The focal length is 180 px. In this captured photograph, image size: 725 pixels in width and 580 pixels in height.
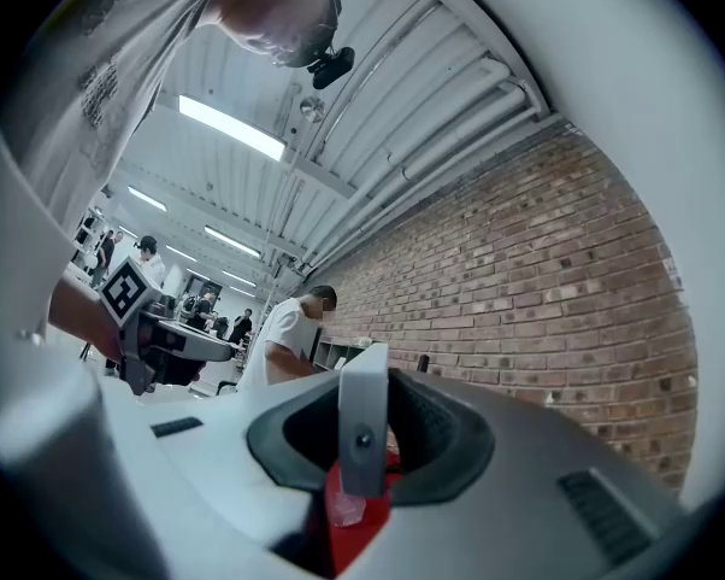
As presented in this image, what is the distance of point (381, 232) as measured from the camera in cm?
192.3

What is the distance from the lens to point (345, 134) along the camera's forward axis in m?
1.395

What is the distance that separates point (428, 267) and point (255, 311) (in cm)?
456.7

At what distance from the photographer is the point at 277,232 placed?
327.0cm

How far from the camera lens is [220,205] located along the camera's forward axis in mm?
2748

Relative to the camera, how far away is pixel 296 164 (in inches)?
63.36

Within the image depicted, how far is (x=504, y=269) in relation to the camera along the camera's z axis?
68.6 centimetres

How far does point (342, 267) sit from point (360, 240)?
0.461 meters

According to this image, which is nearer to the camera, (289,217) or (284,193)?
(284,193)

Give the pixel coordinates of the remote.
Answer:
(363, 419)

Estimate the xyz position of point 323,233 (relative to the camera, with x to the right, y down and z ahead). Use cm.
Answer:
(-51.2, -73.2, 227.5)

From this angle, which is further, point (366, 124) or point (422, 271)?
point (366, 124)

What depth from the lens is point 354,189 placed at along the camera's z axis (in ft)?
6.430

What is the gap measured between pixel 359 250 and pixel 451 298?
1.554m

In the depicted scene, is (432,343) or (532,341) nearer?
(532,341)

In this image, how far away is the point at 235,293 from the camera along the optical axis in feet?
13.967

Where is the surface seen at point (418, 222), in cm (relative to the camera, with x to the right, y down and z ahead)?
(45.8, -55.5, 139.7)

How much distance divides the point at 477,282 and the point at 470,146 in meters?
0.954
